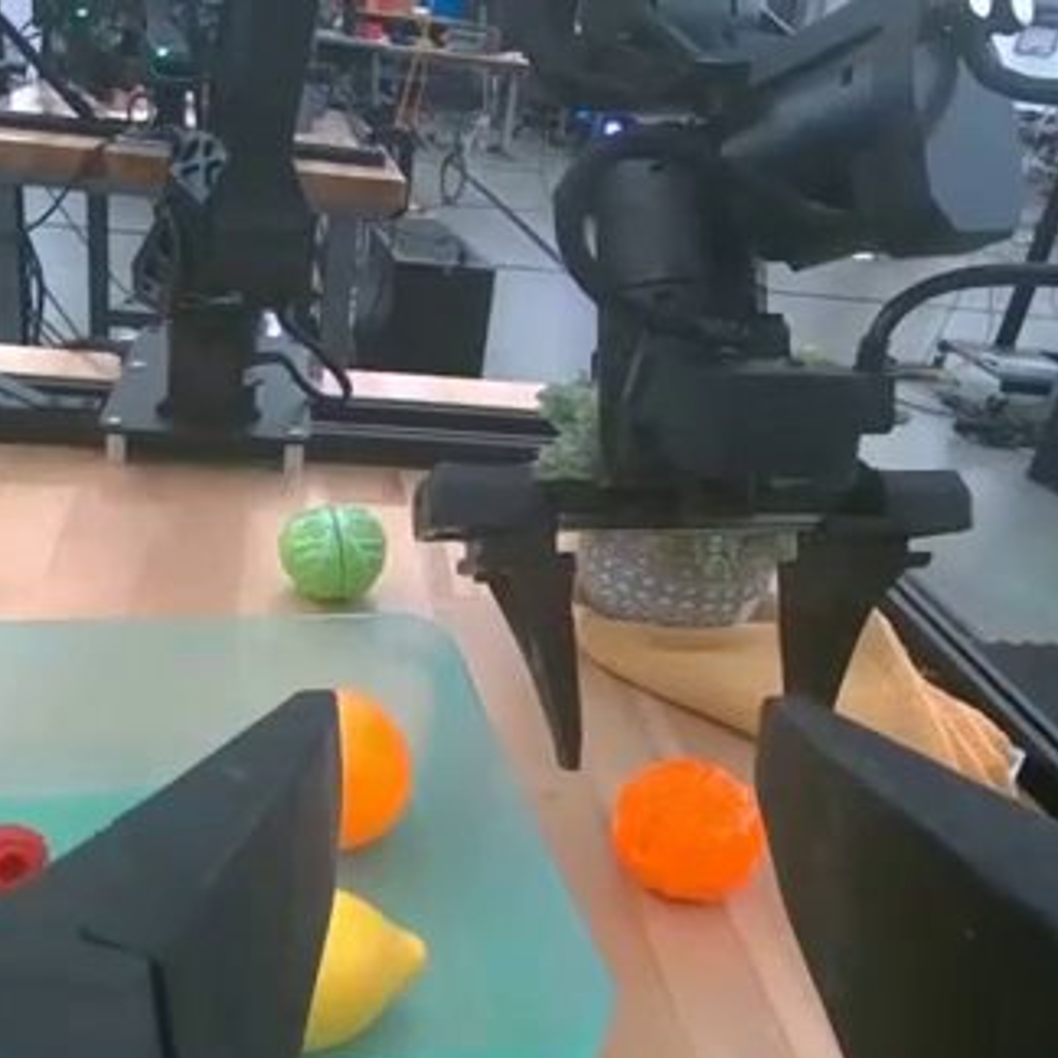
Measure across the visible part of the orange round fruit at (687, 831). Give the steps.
Real size: about 4.9 cm
Endpoints: (687, 759), (687, 899)
Apparent size = 899 - 759 = 140 px
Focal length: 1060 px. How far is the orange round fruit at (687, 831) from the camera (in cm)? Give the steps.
Distance from the camera = focal length * real size / apparent size = 1060 * 4.9 / 140 = 37.1 cm
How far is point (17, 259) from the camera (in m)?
1.84
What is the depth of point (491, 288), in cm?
246.7
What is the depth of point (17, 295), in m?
1.88
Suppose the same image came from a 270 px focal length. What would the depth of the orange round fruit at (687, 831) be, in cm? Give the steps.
Distance from the camera = focal length * real size / apparent size = 270 * 4.9 / 140 = 9.4 cm
